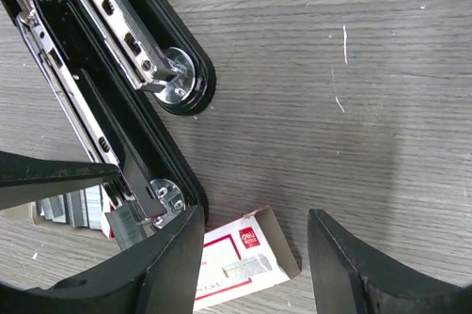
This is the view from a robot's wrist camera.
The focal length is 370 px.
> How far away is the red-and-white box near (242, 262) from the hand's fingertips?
1.7 inches
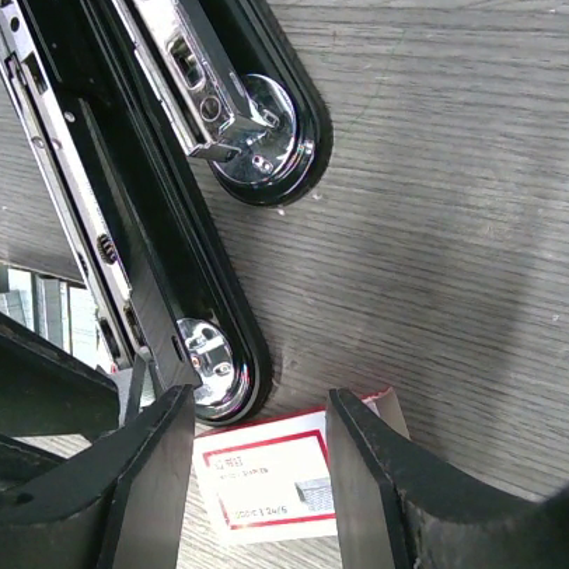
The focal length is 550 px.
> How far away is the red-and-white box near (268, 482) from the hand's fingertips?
1.1 inches
